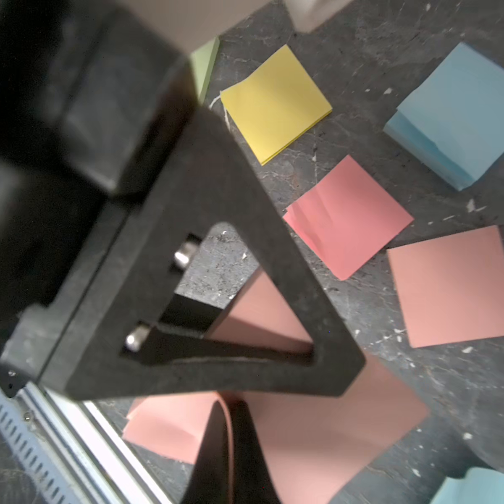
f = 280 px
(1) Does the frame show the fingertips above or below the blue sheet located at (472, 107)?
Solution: below
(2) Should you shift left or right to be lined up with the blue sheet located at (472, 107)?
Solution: right
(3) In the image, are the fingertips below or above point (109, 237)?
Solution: below
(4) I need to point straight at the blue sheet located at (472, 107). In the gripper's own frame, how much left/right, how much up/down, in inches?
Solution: right 7.1; up 3.3
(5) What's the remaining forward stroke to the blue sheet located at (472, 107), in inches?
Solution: 7.1
